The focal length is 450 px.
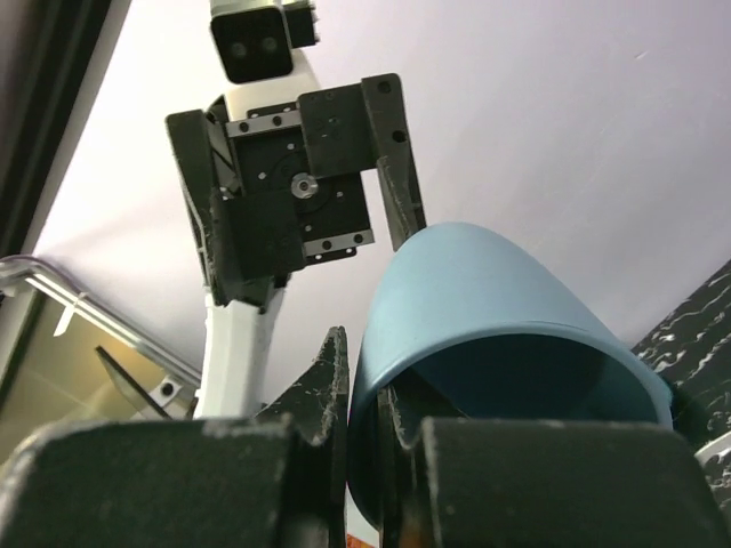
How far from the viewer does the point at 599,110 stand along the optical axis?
0.603 meters

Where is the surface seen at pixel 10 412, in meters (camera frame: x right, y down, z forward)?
(-2.754, 1.026, 3.389)

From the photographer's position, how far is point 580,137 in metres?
0.619

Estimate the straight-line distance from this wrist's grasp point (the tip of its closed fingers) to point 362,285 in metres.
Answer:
0.603

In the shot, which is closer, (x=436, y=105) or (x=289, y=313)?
(x=436, y=105)

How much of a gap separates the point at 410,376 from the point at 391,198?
0.136 m

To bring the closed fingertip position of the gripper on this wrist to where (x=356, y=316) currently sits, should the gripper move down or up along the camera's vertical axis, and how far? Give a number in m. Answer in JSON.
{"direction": "down", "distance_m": 0.046}

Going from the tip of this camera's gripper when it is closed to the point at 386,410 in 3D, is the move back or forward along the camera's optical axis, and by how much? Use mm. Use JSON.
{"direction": "back", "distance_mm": 64}

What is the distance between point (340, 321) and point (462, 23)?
49.0 centimetres

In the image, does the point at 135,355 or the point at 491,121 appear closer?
the point at 491,121

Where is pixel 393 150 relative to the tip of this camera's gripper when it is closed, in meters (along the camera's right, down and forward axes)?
(0.014, -0.088, 0.087)

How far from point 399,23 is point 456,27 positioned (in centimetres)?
7.8

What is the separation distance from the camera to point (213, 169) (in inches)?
9.24

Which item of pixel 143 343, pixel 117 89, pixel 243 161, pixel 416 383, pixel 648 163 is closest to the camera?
pixel 416 383

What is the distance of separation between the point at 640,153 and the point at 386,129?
52.6cm

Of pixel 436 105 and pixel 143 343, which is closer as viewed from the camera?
pixel 436 105

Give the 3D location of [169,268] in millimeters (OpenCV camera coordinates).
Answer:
(-366, -18, 813)

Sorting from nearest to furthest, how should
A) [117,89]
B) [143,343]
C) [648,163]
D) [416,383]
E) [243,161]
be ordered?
[416,383] → [243,161] → [648,163] → [117,89] → [143,343]

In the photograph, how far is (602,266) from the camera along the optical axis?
26.53 inches

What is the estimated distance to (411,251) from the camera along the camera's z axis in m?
0.157

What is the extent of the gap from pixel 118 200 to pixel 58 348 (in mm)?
2924

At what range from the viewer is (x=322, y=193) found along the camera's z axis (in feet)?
0.916

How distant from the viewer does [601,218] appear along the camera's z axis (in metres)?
0.651

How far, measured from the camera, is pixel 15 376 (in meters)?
3.239

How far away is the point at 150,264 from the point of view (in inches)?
32.17

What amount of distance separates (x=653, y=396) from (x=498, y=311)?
0.043 metres

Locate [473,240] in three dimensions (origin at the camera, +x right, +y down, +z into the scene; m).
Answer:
(0.033, -0.012, 0.144)
